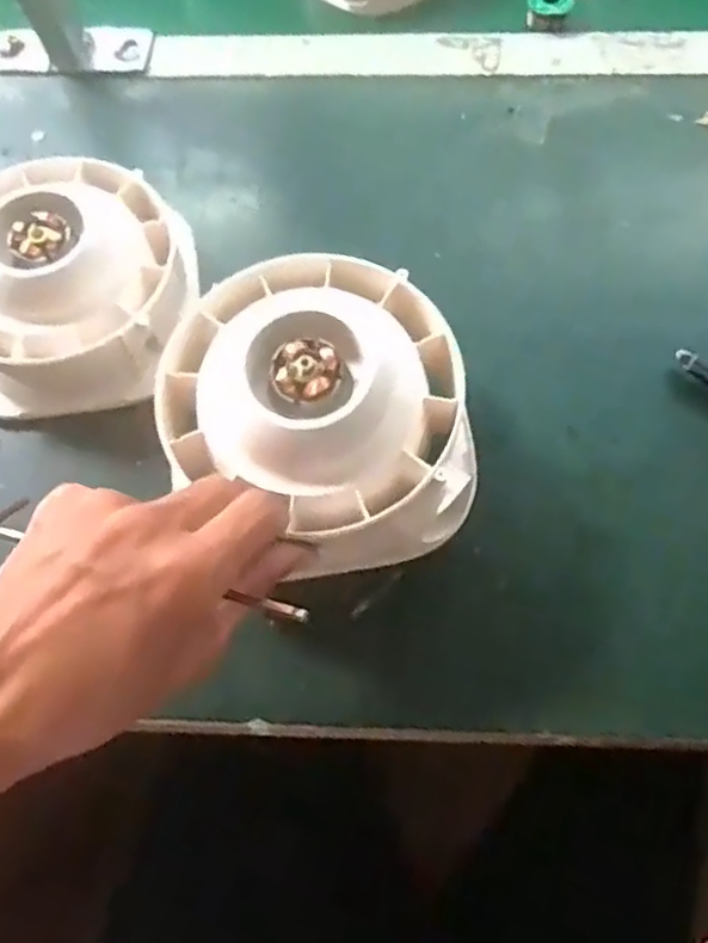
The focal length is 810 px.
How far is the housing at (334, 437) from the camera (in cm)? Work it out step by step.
Edge pixels: (315, 252), (315, 579)
Physical size ≈ 14.2 cm
Apparent size = 579 - 252 = 327 px
Distance from the camera = focal length * physical size / apparent size = 810 * 14.2 / 327 = 35.2 cm
